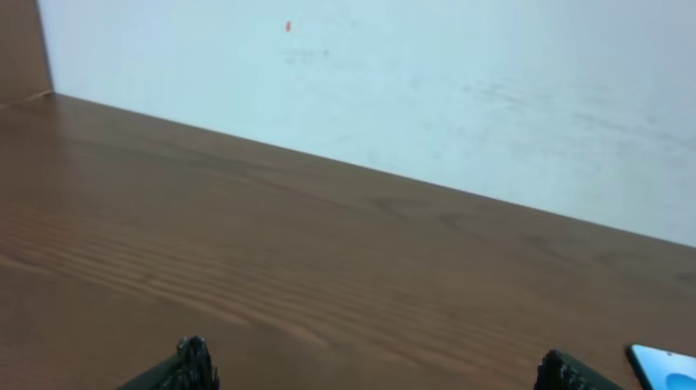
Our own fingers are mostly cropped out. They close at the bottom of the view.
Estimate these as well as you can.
wrist image vertical delta from the gripper axis to the phone - 19.8 cm down
depth to the phone - 34.3 cm
TCP lateral offset to the phone - 25.5 cm to the right
